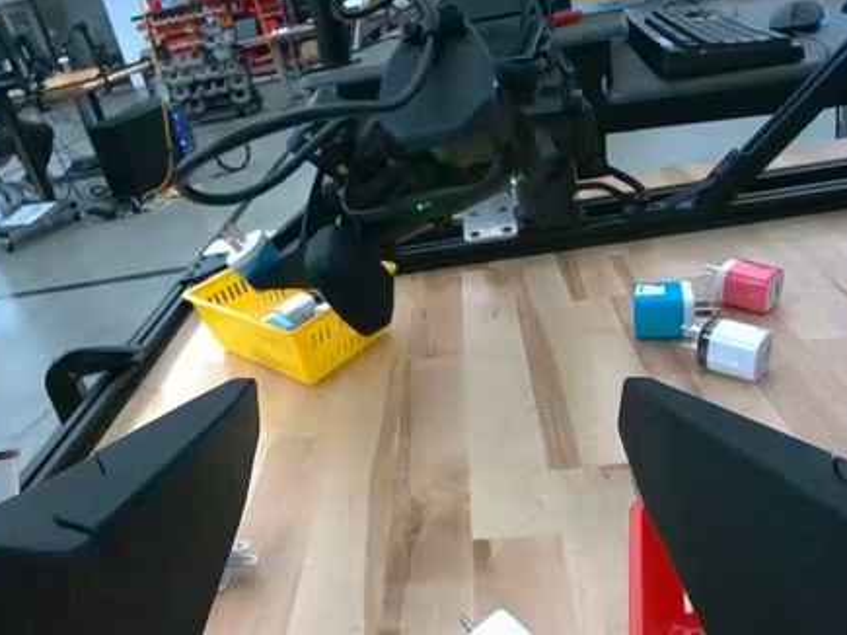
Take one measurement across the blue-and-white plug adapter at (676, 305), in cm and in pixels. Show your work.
Physical span ≈ 3.9 cm
Edge pixels: (676, 281), (676, 339)
Span in pixels = 339 − 281 = 58 px
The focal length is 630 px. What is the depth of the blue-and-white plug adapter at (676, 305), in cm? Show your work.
Depth = focal length × physical span ÷ span in pixels = 630 × 3.9 ÷ 58 = 42.4 cm
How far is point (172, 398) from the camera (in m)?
0.488
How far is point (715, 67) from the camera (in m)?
0.763
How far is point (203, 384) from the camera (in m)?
0.499
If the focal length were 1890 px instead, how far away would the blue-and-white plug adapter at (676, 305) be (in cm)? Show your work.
Depth = focal length × physical span ÷ span in pixels = 1890 × 3.9 ÷ 58 = 127.1 cm
